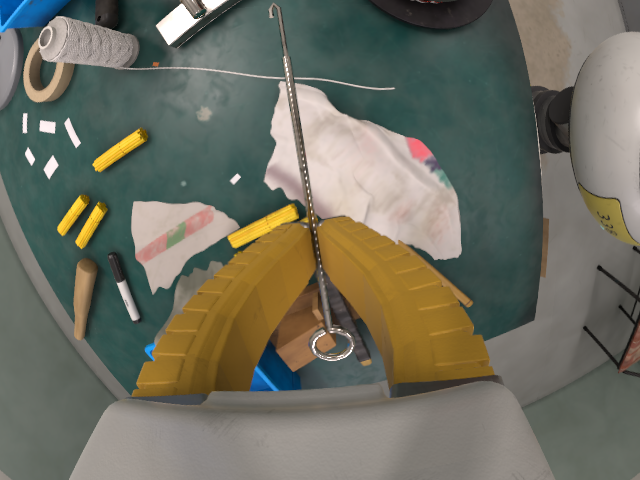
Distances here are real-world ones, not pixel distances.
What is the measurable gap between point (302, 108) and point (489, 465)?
35.3cm

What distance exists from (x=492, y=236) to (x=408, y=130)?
205 millimetres

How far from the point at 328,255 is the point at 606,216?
420 millimetres

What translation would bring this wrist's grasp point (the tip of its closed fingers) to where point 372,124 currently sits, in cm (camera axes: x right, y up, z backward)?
(6.4, 13.9, -16.7)

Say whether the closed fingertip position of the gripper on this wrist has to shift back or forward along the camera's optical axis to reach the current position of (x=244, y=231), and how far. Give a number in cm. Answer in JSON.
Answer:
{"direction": "forward", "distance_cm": 21.4}

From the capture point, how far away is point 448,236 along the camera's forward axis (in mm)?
397

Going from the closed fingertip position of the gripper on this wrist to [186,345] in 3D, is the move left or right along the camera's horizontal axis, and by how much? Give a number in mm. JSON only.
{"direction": "left", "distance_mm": 37}

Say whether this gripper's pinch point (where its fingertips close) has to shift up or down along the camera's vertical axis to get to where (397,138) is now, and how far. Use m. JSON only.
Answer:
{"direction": "up", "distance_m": 0.127}

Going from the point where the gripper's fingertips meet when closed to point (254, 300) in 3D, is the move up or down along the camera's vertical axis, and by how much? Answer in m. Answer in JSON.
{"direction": "down", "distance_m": 0.020}

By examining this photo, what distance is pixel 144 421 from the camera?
0.141ft

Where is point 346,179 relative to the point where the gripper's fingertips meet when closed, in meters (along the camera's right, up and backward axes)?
(0.035, 0.078, -0.201)

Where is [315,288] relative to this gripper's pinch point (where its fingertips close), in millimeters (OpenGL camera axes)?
(-4, -65, -247)

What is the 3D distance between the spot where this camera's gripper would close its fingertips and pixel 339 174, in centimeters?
21.5

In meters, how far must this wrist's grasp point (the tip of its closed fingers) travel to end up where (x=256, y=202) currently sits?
0.234

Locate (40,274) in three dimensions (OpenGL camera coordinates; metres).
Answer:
(-1.787, -0.221, -1.331)

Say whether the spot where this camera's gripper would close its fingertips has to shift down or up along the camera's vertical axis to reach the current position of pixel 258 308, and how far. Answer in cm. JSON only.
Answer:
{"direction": "down", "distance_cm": 2.4}

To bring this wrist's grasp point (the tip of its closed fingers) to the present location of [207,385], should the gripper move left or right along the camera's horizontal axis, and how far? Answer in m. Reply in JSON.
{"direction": "left", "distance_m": 0.027}

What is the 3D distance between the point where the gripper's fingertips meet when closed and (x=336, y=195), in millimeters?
214

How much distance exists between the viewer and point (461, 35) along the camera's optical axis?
29.1 cm

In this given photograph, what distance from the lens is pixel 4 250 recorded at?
1.172m
